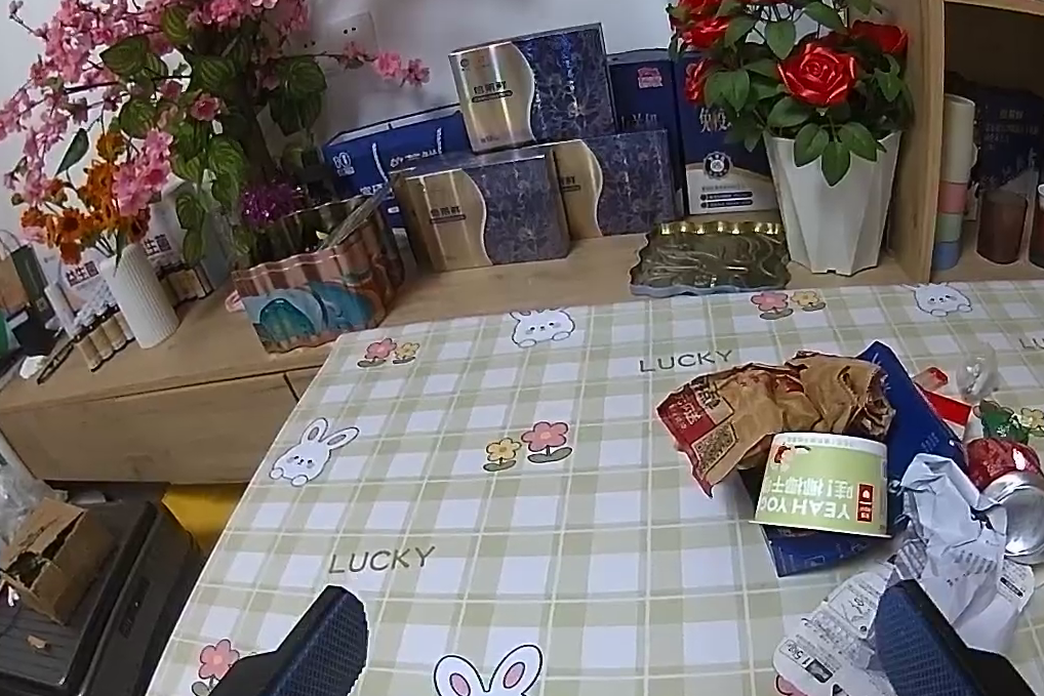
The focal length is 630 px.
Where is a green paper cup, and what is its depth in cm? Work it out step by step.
Position in the image: (822, 482)
Endpoints: (820, 530), (831, 434)
Size in pixels = sqrt((831 - 820)^2 + (530 - 434)^2) = 97 px
Actual size: about 5.3 cm
Distance = focal length * actual size / size in pixels = 630 * 5.3 / 97 = 34.4 cm
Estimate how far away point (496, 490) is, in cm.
52.0
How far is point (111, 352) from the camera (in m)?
0.978
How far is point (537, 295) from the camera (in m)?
0.839
